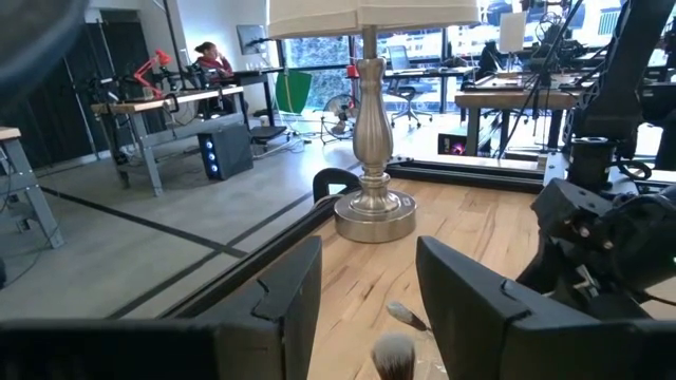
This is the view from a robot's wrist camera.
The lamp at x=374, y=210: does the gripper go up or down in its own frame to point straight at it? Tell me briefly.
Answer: You'd move down.
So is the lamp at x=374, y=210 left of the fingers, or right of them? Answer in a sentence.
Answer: The side of the gripper that the lamp at x=374, y=210 is on is the right.
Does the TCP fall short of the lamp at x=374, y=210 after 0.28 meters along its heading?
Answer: Yes.
